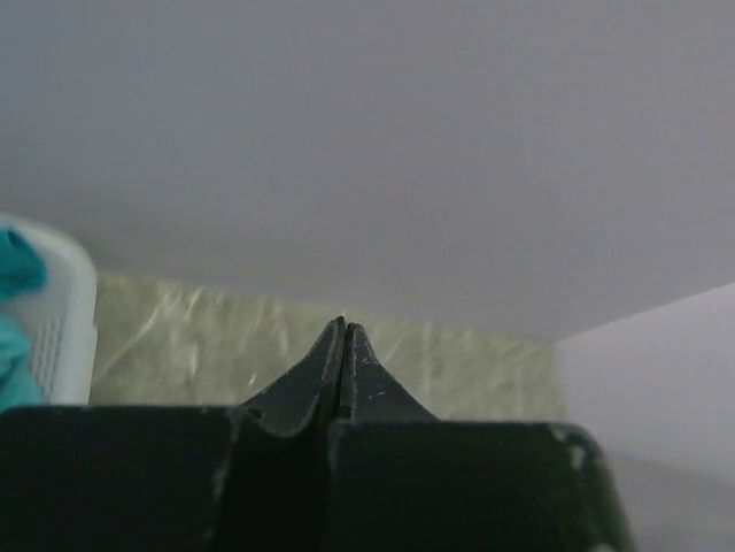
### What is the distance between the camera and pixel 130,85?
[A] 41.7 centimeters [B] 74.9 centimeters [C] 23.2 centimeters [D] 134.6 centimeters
C

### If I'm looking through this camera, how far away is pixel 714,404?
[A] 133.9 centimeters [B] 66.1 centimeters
B

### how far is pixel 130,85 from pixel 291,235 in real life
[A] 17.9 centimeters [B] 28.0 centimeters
A

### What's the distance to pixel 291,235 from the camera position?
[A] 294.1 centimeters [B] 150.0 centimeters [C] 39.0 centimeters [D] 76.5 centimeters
C

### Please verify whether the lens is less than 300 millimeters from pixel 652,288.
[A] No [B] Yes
A

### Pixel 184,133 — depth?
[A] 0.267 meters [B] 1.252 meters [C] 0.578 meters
A

